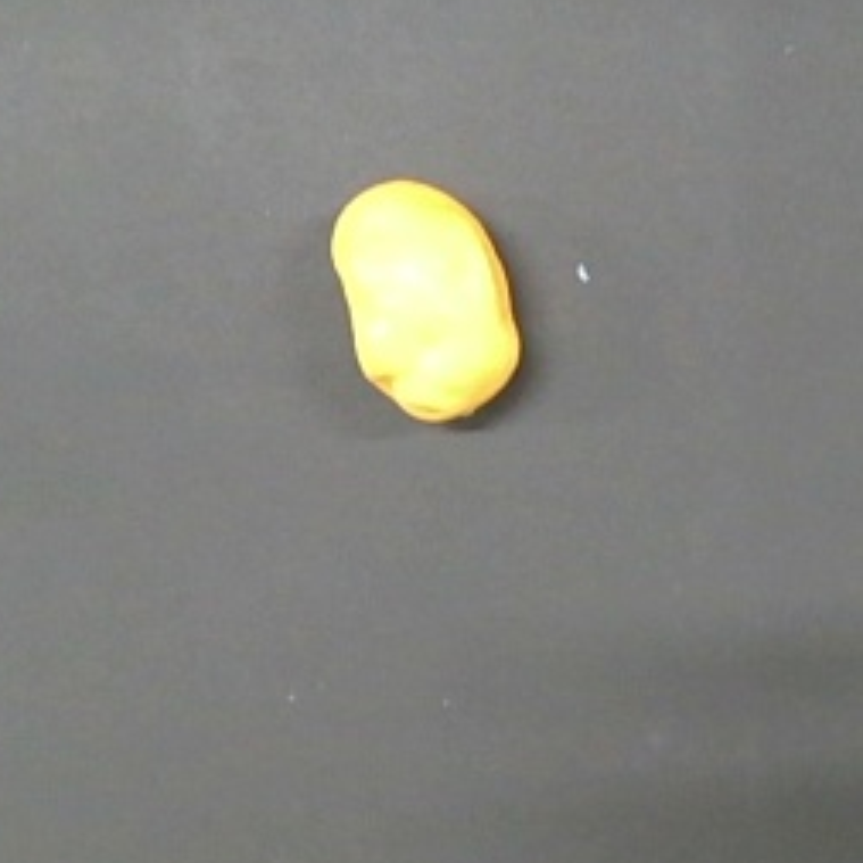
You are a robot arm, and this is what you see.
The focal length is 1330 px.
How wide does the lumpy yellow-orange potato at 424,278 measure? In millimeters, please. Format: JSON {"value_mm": 60}
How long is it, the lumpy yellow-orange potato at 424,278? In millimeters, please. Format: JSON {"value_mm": 91}
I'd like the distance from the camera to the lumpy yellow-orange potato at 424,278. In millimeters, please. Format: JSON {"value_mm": 494}
